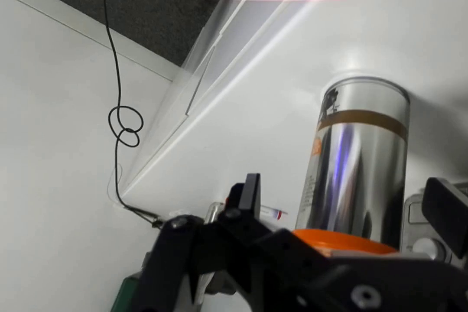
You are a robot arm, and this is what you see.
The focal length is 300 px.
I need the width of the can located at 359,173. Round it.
about 7 cm

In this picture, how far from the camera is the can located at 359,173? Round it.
about 20 cm

